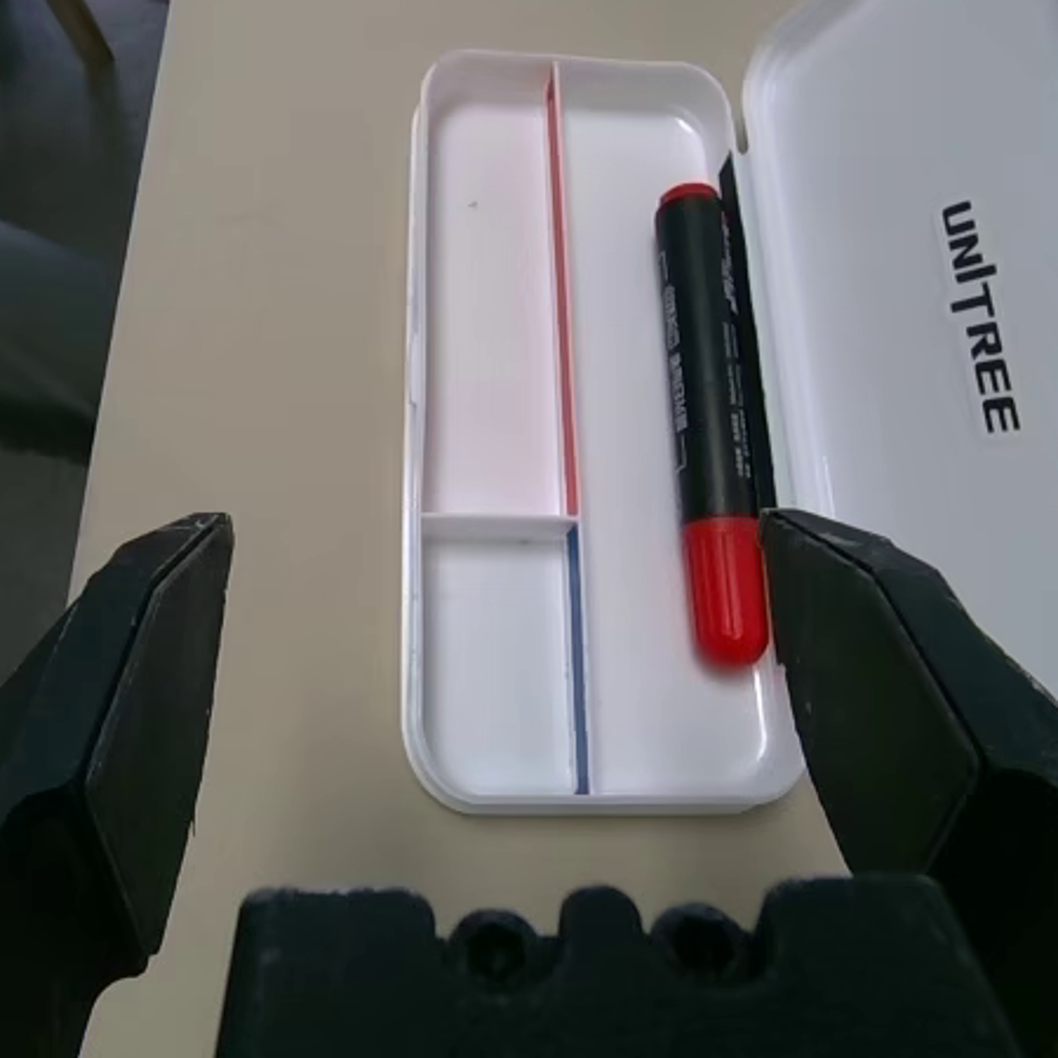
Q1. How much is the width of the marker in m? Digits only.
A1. 0.017

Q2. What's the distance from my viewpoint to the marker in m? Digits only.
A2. 0.219

